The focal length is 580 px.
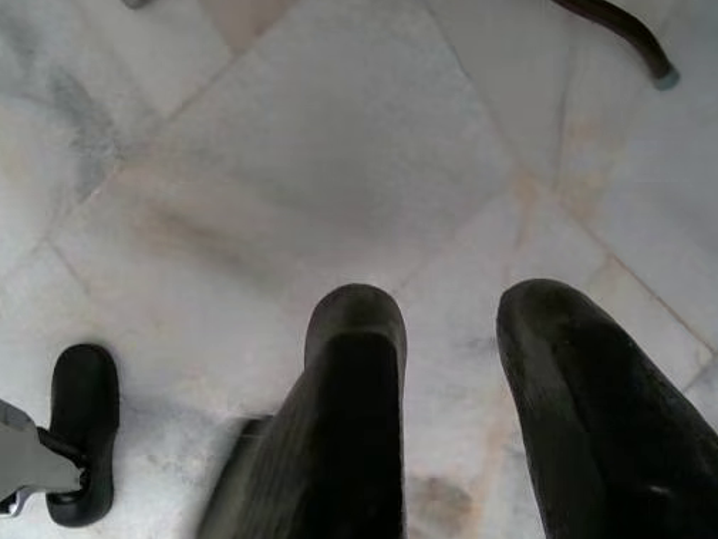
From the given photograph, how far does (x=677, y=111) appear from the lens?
2.238 ft

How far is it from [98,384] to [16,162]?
27.1 centimetres

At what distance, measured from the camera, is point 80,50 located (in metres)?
0.66

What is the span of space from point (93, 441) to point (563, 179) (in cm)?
58.5

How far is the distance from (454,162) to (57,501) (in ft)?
1.80

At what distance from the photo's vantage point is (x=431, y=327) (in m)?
0.65

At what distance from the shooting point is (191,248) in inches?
25.39

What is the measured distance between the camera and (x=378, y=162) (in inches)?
25.96

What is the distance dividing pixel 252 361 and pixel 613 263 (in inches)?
16.98

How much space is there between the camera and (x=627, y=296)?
26.10 inches

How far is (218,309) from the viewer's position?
2.103ft

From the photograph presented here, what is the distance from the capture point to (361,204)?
25.78 inches

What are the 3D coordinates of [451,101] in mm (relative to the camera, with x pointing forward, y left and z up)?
(668, -107, 194)

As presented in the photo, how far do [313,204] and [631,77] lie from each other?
16.02 inches

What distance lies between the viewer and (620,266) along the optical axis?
665 mm

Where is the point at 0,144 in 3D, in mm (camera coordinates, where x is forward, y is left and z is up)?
(650, 403, 141)

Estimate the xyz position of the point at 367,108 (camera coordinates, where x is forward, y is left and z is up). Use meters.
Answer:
(0.663, -0.010, 0.184)

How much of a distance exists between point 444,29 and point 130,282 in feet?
1.52
